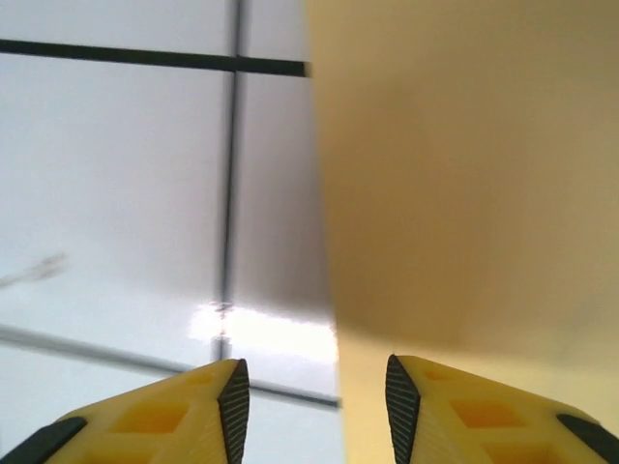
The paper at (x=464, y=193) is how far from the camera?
4.0 inches.
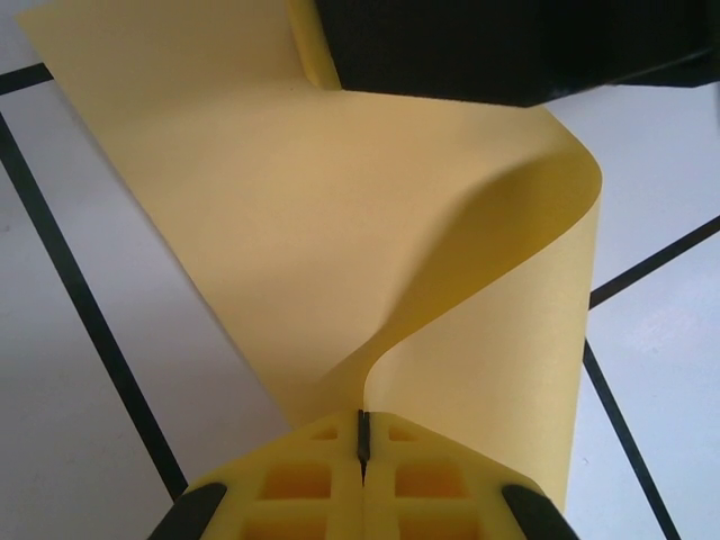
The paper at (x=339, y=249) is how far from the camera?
4.0 inches.
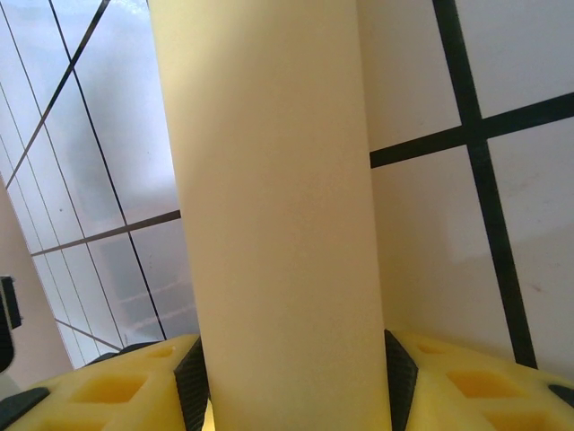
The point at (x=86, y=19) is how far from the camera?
6.9 inches.
